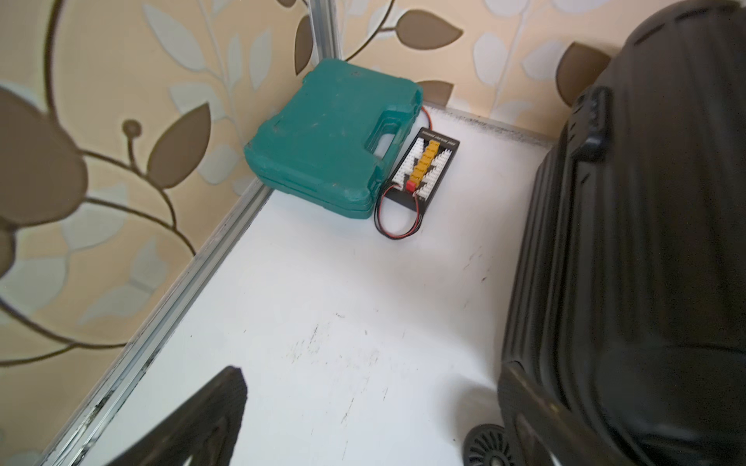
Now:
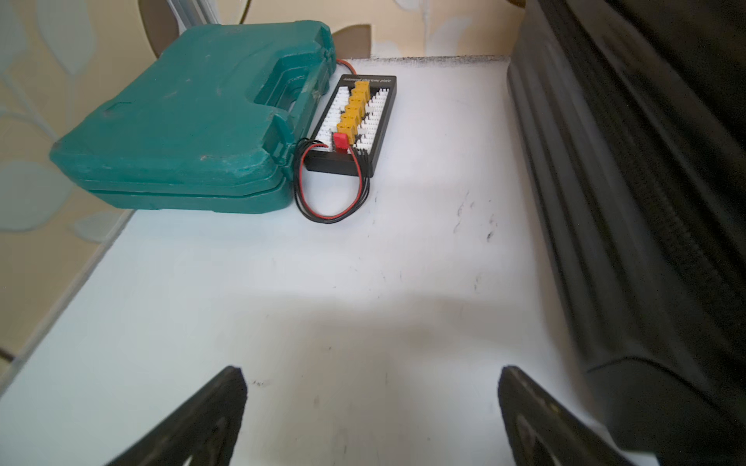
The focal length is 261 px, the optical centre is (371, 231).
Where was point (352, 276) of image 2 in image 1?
[397, 276]
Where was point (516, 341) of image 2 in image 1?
[476, 341]
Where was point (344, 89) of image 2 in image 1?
[420, 140]
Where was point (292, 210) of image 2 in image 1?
[369, 222]
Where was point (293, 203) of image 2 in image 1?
[371, 217]
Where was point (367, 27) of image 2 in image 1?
[451, 85]
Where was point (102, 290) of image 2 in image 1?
[257, 236]
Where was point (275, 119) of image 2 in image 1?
[376, 168]
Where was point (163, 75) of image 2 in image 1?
[308, 105]
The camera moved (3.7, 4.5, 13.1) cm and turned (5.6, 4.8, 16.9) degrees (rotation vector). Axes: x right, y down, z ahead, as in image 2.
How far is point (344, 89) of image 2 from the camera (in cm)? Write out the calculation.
Match in image 1: (420, 140)
Lens distortion: small, but non-square pixels can throw off triangulation
Estimated depth ~ 29.1 cm
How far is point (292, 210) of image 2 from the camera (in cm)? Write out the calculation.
Match in image 1: (369, 222)
Lens distortion: small
With the camera's turn undone = (369, 222) rotated by (-5.6, -4.8, -16.9) degrees = (349, 251)
Shift in x = 349 - 292 = 57 px
Pixels from centre = 349 - 371 = -22 px
Depth = (focal length * move right - pixels from centre * move ahead) / shift = (261 * 3.7 - (-22) * 13.1) / 57 = (965.7 - (-288.2)) / 57 = 1253.9 / 57 = 22.0 cm
